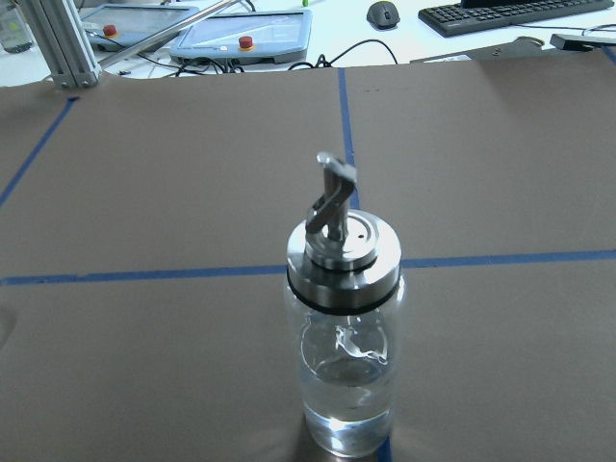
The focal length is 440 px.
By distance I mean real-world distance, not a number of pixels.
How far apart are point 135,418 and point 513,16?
1.097m

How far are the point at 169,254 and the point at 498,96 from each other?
0.474 m

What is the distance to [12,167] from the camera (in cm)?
54.7

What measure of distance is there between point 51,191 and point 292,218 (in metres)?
0.285

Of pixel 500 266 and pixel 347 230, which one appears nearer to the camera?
pixel 347 230

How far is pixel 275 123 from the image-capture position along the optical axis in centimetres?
58.6

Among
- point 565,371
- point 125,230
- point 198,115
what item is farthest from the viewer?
point 198,115

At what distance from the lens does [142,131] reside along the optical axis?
59.0cm

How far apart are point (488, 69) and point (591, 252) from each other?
14.34 inches

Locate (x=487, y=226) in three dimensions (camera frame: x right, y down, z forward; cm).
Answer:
(17.2, -0.3, 43.1)

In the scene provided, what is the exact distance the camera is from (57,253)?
43.8 cm

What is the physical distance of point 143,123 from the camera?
1.982 feet

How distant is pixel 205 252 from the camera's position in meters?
0.428

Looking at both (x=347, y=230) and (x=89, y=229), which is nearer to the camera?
(x=347, y=230)

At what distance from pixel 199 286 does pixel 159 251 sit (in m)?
0.065

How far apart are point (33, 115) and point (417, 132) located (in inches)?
21.19

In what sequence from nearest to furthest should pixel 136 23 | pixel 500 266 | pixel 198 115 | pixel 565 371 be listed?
1. pixel 565 371
2. pixel 500 266
3. pixel 198 115
4. pixel 136 23

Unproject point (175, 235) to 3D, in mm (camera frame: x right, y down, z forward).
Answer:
(-134, 6, 446)

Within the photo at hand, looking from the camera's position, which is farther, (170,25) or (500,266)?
(170,25)

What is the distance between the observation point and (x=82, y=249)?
43.9 centimetres

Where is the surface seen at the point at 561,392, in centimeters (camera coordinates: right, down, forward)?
(17.7, 11.4, 31.1)

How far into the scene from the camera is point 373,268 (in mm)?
187

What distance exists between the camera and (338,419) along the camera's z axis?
254mm
